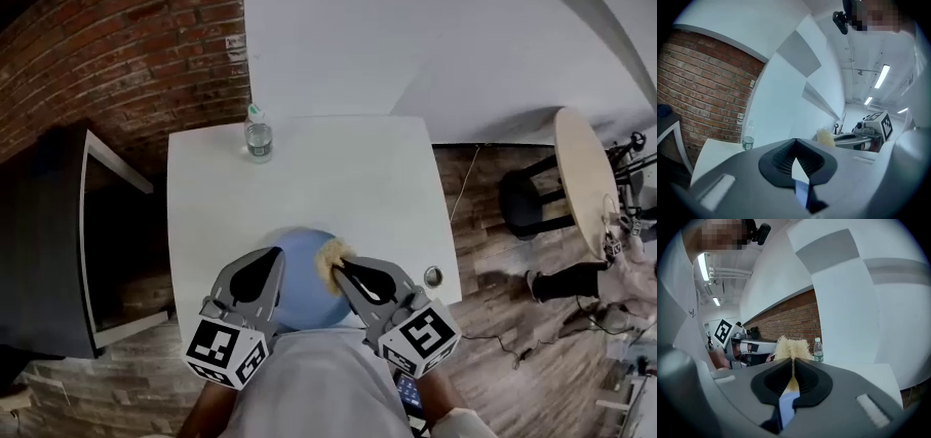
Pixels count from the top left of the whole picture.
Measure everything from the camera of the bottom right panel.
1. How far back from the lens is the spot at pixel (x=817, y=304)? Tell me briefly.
About 64.9cm from the camera.
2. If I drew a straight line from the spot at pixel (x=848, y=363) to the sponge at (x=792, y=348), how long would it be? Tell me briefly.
approx 51.7cm
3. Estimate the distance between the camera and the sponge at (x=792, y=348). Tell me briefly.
11.5cm or so.
